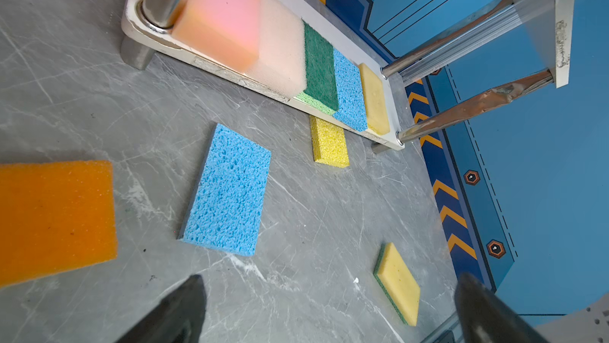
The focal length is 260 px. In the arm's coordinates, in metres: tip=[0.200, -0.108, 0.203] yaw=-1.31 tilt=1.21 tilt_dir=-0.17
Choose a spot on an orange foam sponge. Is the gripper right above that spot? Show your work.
Orange foam sponge: pixel (45, 209)
Going straight down, the gripper lands at: (144, 304)
Gap right in the picture ≈ -0.079 m
Gap up in the picture ≈ 0.050 m
Picture right, in the arm's axes = (cos(yaw), sin(yaw)) = (cos(-1.31), sin(-1.31)) = (0.258, -0.966)
Picture up, in the arm's axes = (-sin(yaw), cos(yaw)) = (0.966, 0.258)
Move = gap right · picture right + gap up · picture up = -0.079 · (0.258, -0.966) + 0.050 · (0.966, 0.258) = (0.028, 0.089) m
Target = tip + move = (0.200, -0.108) + (0.028, 0.089) = (0.228, -0.019) m
Distance to move = √(0.028² + 0.089²) = 0.093 m
Lined up (within 0.02 m)? 0.093 ≥ 0.02, so no
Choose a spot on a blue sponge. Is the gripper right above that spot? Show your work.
Blue sponge: pixel (223, 220)
Going straight down, the gripper lands at: (144, 304)
Gap right in the picture ≈ 0.044 m
Gap up in the picture ≈ 0.069 m
Picture right, in the arm's axes = (cos(yaw), sin(yaw)) = (cos(-1.31), sin(-1.31)) = (0.258, -0.966)
Picture up, in the arm's axes = (-sin(yaw), cos(yaw)) = (0.966, 0.258)
Move = gap right · picture right + gap up · picture up = 0.044 · (0.258, -0.966) + 0.069 · (0.966, 0.258) = (0.078, -0.025) m
Target = tip + move = (0.200, -0.108) + (0.078, -0.025) = (0.278, -0.133) m
Distance to move = √(0.078² + (-0.025)²) = 0.082 m
Lined up (within 0.02 m)? 0.082 ≥ 0.02, so no
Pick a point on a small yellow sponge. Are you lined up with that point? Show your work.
Small yellow sponge: pixel (327, 134)
Going straight down, the gripper lands at: (144, 304)
Gap right in the picture ≈ 0.194 m
Gap up in the picture ≈ 0.235 m
Picture right, in the arm's axes = (cos(yaw), sin(yaw)) = (cos(-1.31), sin(-1.31)) = (0.258, -0.966)
Picture up, in the arm's axes = (-sin(yaw), cos(yaw)) = (0.966, 0.258)
Move = gap right · picture right + gap up · picture up = 0.194 · (0.258, -0.966) + 0.235 · (0.966, 0.258) = (0.277, -0.127) m
Target = tip + move = (0.200, -0.108) + (0.277, -0.127) = (0.477, -0.235) m
Distance to move = √(0.277² + (-0.127)²) = 0.305 m
Lined up (within 0.02 m)? 0.305 ≥ 0.02, so no
